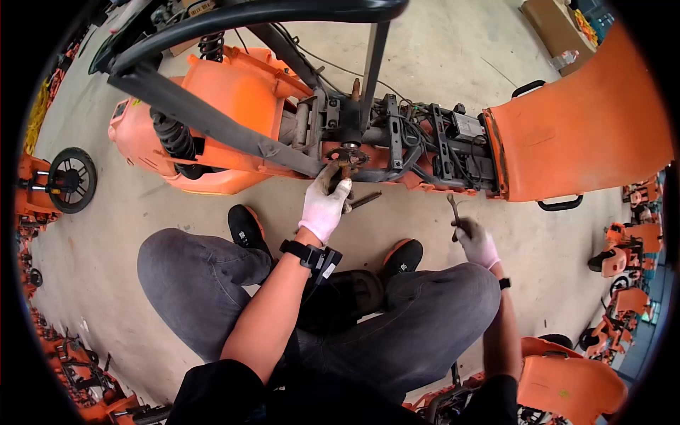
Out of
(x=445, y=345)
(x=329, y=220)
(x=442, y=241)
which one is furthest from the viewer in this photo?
(x=442, y=241)

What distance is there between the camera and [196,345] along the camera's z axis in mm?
207

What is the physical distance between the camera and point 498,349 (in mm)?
278

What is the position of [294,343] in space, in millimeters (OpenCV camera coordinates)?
(-97, 228, 336)

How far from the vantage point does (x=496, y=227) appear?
0.69 m

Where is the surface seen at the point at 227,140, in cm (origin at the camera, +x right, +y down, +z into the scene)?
(-13.9, -8.6, 21.3)

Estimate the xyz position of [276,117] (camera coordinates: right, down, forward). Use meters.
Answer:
(-0.146, -0.199, 0.394)

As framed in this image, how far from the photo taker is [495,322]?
1.012 feet

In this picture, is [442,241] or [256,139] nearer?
[256,139]

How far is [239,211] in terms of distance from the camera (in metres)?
0.57

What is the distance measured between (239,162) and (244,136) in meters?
0.12

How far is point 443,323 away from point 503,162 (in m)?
0.42

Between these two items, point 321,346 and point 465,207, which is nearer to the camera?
point 321,346

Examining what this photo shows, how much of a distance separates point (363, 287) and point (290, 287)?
0.988 feet

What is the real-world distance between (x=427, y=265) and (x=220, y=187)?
622 millimetres

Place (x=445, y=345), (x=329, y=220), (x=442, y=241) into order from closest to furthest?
(x=445, y=345)
(x=329, y=220)
(x=442, y=241)

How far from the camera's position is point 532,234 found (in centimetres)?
70.7

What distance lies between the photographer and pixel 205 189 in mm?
365

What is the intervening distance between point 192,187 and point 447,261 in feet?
2.43

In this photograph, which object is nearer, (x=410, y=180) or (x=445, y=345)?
(x=445, y=345)

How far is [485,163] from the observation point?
45.1cm

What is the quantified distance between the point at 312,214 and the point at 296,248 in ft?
0.19

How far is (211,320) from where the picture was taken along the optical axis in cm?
22.1
